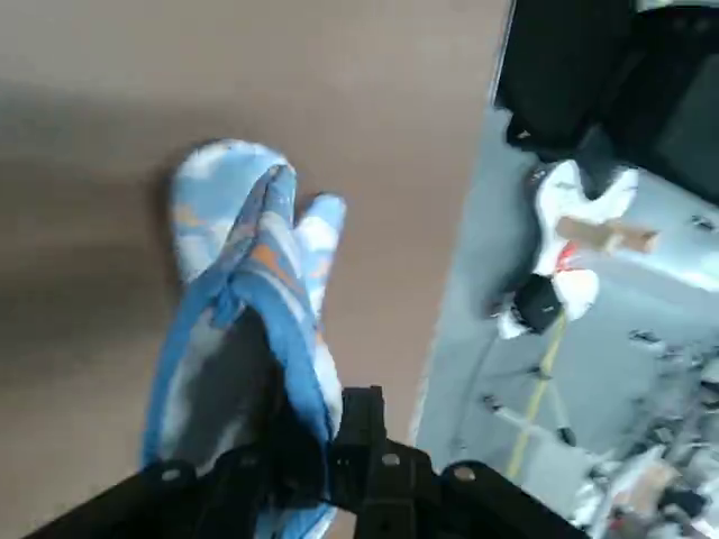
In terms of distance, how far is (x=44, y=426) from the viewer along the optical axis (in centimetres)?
38.7

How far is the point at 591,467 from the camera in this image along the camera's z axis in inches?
88.80

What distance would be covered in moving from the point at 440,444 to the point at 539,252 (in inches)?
44.53

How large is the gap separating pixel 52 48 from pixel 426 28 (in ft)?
1.108

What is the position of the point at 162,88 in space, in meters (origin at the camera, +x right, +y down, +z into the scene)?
(-0.158, -0.147, 0.340)

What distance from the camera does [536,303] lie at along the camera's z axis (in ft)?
6.266

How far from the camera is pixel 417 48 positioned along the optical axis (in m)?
0.457

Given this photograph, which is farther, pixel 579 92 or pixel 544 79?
pixel 579 92

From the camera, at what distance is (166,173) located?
0.366 m

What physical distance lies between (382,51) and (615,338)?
3.368m

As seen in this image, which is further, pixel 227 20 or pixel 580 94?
pixel 580 94

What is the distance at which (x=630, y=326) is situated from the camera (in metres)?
3.255

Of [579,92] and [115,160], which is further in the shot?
[579,92]

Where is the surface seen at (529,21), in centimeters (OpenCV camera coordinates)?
(36.6, -55.5, 94.6)

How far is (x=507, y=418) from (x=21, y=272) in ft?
8.415

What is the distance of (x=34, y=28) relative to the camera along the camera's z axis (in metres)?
0.286

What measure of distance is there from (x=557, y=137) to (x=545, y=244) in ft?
2.907

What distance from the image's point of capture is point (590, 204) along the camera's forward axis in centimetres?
202.7

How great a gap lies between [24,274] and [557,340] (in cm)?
275.6

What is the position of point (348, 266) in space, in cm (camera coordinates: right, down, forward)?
(-1.7, -0.9, 51.9)

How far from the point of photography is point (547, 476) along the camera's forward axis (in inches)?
92.83

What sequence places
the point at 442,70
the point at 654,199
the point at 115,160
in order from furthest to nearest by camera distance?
the point at 654,199 → the point at 442,70 → the point at 115,160

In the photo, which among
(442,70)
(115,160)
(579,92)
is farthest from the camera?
(579,92)
